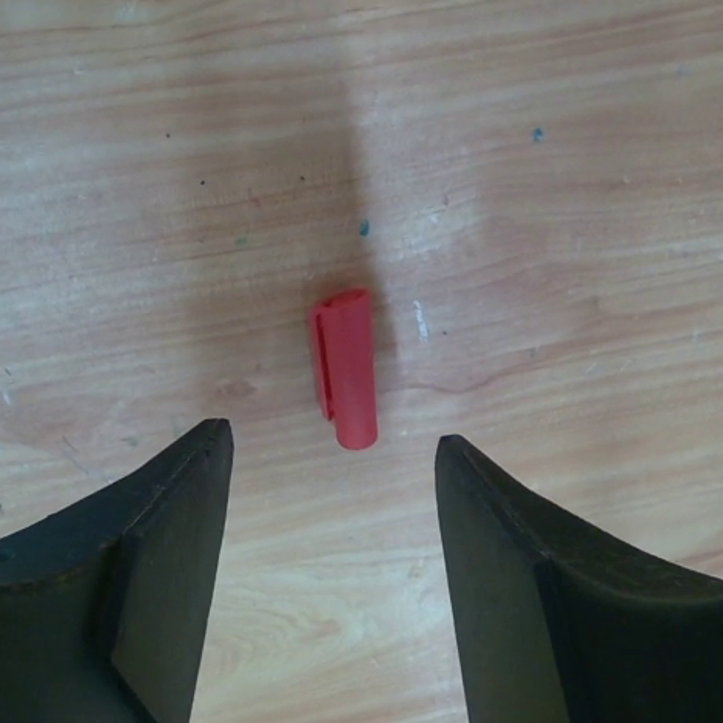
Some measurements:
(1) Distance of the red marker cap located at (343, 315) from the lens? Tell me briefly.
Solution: Roughly 0.159 metres.
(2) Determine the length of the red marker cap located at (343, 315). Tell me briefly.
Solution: Probably 0.040 metres.
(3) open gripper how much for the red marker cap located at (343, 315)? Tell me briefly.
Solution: 0.015 metres wide.
